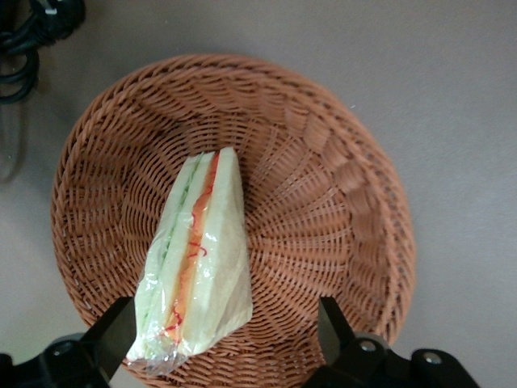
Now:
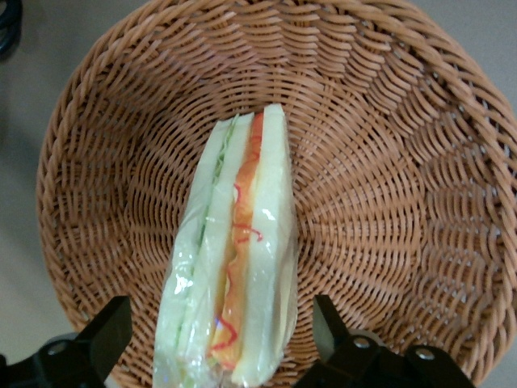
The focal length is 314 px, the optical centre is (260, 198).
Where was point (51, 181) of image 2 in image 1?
[61, 202]
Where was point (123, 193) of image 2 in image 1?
[118, 208]
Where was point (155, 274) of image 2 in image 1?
hidden
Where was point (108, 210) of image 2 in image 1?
[106, 222]
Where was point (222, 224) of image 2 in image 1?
[181, 242]
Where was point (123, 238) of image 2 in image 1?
[119, 244]
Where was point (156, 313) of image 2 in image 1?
hidden
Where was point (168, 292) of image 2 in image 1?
[140, 290]
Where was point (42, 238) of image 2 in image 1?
[54, 244]
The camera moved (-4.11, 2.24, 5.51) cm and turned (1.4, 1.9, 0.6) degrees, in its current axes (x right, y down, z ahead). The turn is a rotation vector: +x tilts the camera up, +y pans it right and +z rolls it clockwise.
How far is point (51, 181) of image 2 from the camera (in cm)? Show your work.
Match in image 1: (61, 202)
Lens distortion: small
With the camera's turn undone = (61, 202) rotated by (-1.4, -1.9, -0.6) degrees = (46, 212)
Disparity in y = 212 − 181 = 31 px
Pixels from centre = 212 − 198 = 14 px
Depth = (focal length × move down − pixels from centre × move ahead) / disparity = (314 × 2.24 − 14 × 5.51) / 31 = (703.36 − 77.14) / 31 = 626.22 / 31 = 20.2 cm
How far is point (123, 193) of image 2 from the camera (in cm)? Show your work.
Match in image 1: (118, 208)
Lens distortion: small
With the camera's turn undone = (118, 208) rotated by (-1.4, -1.9, -0.6) degrees = (105, 217)
Disparity in y = 217 − 193 = 24 px
Pixels from centre = 217 − 198 = 19 px
Depth = (focal length × move down − pixels from centre × move ahead) / disparity = (314 × 2.24 − 19 × 5.51) / 24 = (703.36 − 104.69) / 24 = 598.67 / 24 = 24.9 cm
